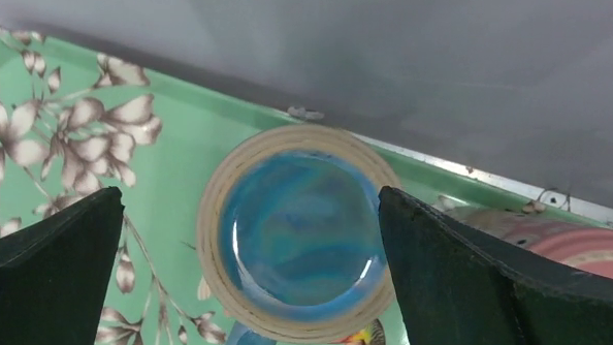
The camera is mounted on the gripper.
If the pink vessel and the blue-glazed mug swapped places, would the pink vessel end up farther left in the picture?

yes

Would the pink vessel have to shift left in the image to move horizontally toward the blue-glazed mug?

yes

If the green floral tray seen at (184,127) were pushed sideways toward the image's middle, would it go right or left?

right

